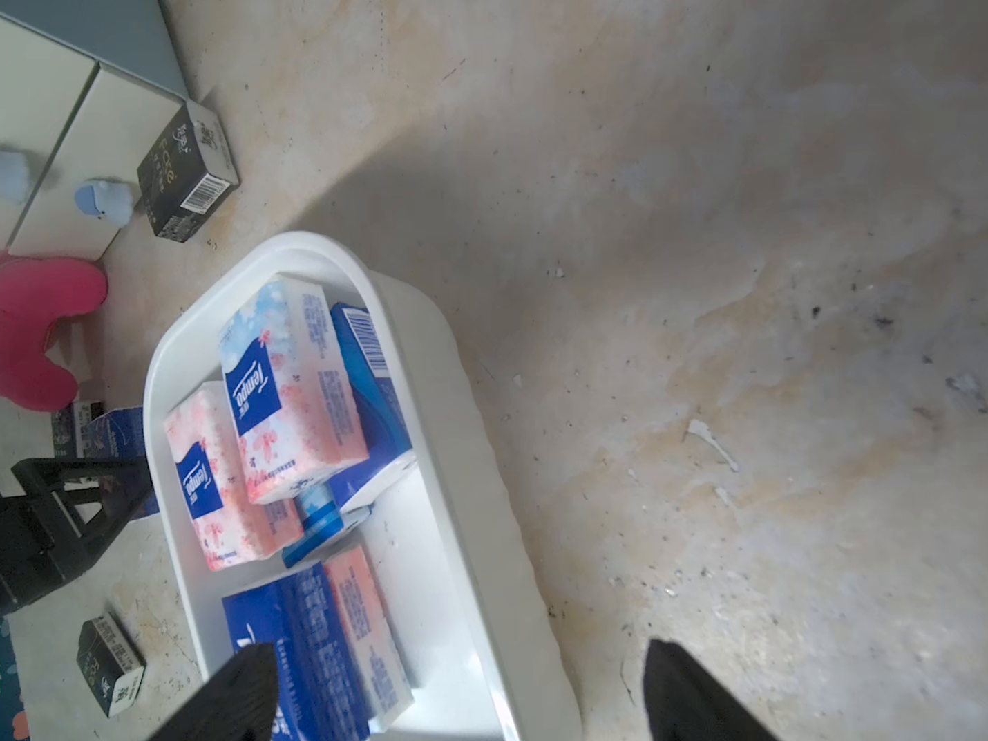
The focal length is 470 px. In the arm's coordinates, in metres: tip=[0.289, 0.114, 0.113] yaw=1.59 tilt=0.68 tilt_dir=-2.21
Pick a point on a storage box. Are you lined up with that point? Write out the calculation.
Storage box: at (188, 174)
Going straight down, the gripper lands at: (588, 528)
Error right in the image ≈ -0.221 m
Error up in the image ≈ 0.160 m
Image right, in the arm's axes = (cos(yaw), sin(yaw)) = (cos(1.59), sin(1.59)) = (-0.019, 1.000)
Image up, in the arm's axes = (-sin(yaw), cos(yaw)) = (-1.000, -0.019)
Move = error right × image right + error up × image up = -0.221 × (-0.019, 1.000) + 0.160 × (-1.000, -0.019) = (-0.156, -0.224) m
New position = tip + move = (0.289, 0.114) + (-0.156, -0.224) = (0.133, -0.110) m
Distance to move = √((-0.156)² + (-0.224)²) = 0.273 m
Lined up (within 0.02 m)? 0.273 ≥ 0.02, so no
